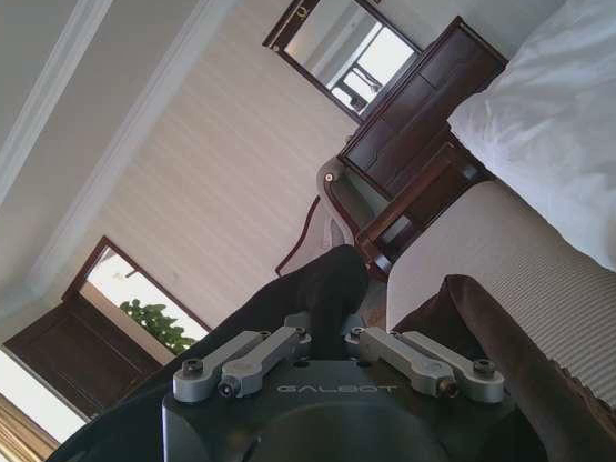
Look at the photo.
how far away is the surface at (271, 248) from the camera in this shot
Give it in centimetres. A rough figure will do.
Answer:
381 cm
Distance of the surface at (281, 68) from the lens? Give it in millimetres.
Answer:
3394 mm
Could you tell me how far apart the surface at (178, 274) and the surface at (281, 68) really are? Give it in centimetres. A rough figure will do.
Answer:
207 cm
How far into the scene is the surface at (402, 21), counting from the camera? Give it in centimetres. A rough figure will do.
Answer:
316 cm
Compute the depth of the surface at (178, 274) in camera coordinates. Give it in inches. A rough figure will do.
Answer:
159 in
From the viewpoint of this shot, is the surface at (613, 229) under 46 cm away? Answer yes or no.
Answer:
Yes
